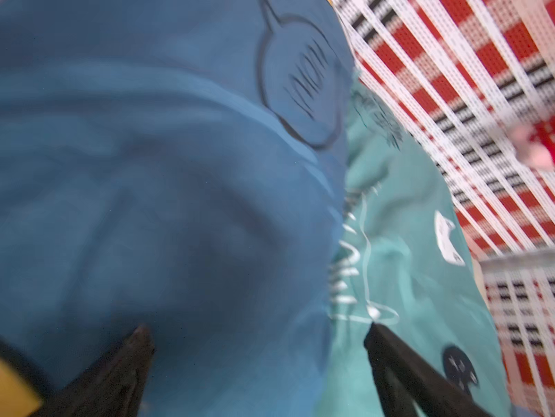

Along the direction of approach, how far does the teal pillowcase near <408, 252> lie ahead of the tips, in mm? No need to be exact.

175 mm

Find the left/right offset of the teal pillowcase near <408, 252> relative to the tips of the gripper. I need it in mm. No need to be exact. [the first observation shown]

193 mm to the right

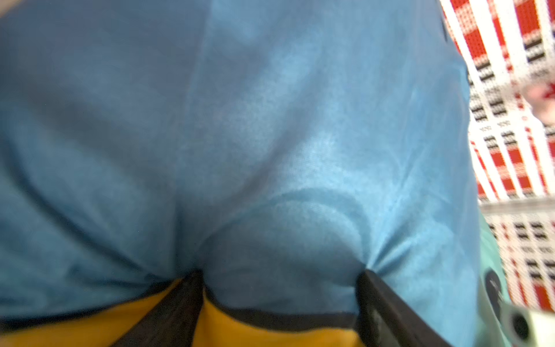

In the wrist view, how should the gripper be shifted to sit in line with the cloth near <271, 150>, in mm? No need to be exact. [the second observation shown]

3 mm to the left, 63 mm up

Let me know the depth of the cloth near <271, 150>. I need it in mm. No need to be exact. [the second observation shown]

69 mm

